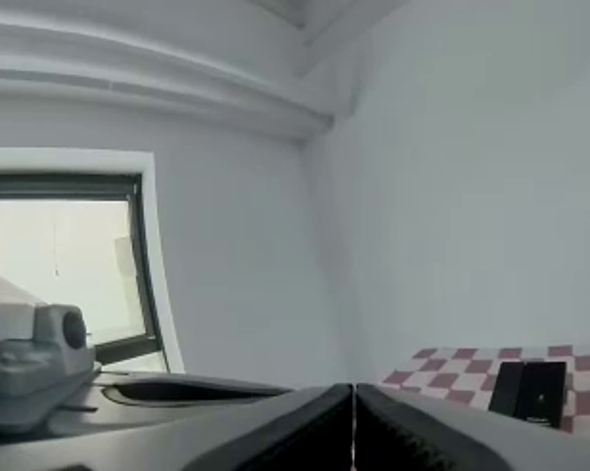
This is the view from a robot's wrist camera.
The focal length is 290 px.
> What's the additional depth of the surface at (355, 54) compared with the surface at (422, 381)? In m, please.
Roughly 1.02 m
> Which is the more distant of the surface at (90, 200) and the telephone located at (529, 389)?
The surface at (90, 200)
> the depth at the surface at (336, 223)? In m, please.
Roughly 1.85 m
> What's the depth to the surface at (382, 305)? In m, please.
Roughly 1.61 m
